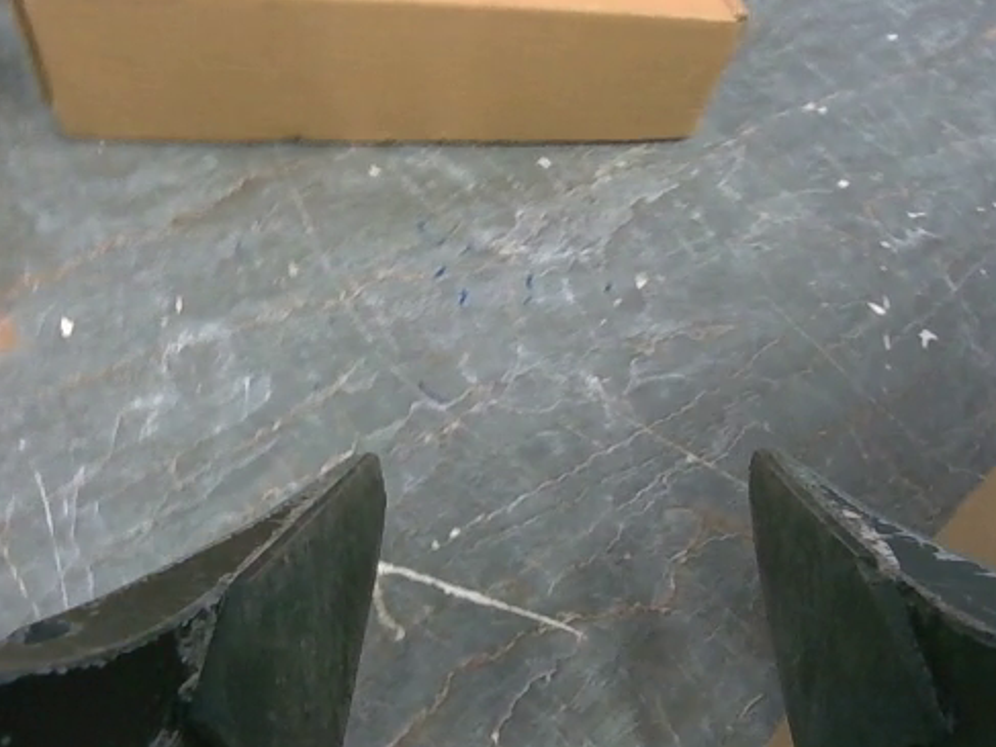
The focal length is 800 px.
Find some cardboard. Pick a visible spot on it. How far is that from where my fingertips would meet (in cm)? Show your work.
Where the fingertips would meet: at (555, 470), depth ≈ 14.9 cm
Cardboard: at (195, 9), depth ≈ 25.8 cm
Forward = object depth - fingertip depth = 25.8 - 14.9 = 10.9 cm
Right of the fingertips ≈ -11.9 cm
Down from the fingertips ≈ -13.6 cm
Total distance = sqrt(forward^2 + right^2 + down^2) = sqrt(10.9^2 + (-11.9)^2 + (-13.6)^2) = 21.1 cm
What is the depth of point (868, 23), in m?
0.48
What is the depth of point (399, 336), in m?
0.28
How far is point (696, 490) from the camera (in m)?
0.28
